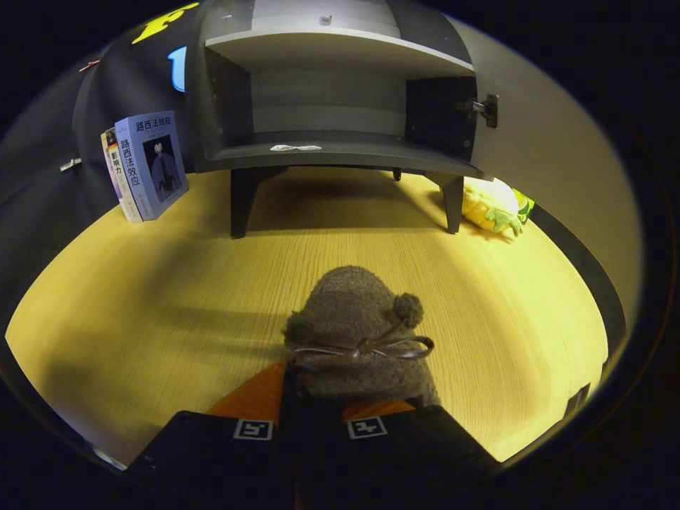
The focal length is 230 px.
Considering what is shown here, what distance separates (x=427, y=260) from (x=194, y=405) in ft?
0.969

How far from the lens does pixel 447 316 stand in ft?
0.678

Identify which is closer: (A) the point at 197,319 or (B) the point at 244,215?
(A) the point at 197,319

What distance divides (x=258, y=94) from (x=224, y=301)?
1.518ft

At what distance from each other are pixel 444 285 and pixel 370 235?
0.397ft

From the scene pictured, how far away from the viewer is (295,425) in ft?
0.214

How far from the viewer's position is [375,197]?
15.85 inches

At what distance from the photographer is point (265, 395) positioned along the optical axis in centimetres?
8.9

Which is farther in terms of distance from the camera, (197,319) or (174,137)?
(174,137)

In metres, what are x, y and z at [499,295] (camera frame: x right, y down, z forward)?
(0.196, 0.053, 0.231)

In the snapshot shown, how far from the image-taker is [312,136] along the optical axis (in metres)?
0.327

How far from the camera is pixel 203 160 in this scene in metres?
0.192

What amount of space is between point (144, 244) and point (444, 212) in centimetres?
50.4

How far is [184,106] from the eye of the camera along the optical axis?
0.365m

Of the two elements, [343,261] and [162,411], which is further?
[343,261]

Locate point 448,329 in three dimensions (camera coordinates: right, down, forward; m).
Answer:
(0.105, 0.078, 0.194)

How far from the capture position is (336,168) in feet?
1.731
